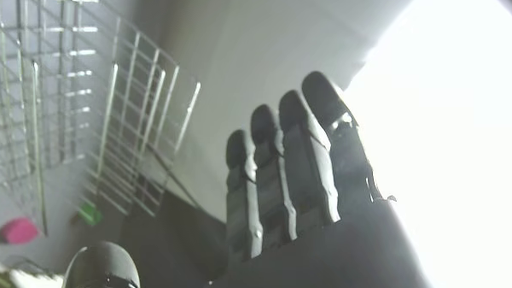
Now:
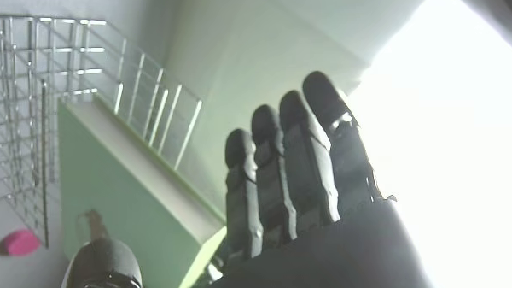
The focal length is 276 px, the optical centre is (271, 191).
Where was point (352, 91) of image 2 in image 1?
[357, 72]
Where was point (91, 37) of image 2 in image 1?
[84, 15]
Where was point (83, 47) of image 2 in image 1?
[75, 26]
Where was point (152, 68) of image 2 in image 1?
[148, 48]
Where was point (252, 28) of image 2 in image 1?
[252, 5]
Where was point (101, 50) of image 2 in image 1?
[95, 30]
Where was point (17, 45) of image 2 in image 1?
[5, 24]
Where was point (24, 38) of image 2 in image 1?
[12, 16]
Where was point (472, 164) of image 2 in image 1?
[477, 147]
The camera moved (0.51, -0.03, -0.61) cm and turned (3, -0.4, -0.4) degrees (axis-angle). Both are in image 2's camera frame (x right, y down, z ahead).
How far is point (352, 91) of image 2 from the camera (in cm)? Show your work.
Same point in image 1: (357, 72)
Lens distortion: small
Without the rotation = (357, 72) rotated by (-3, 0.4, 0.4) degrees = (358, 89)
Parallax in x = 358 − 352 = 6 px, too small to triangulate
Estimated depth ≈ 36.1 cm
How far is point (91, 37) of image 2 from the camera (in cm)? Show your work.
Same point in image 1: (84, 15)
Lens distortion: small
Without the rotation = (84, 15) rotated by (-3, 0.4, 0.4) degrees = (94, 34)
Parallax in x = 94 − 91 = 3 px, too small to triangulate
Estimated depth ≈ 28.6 cm
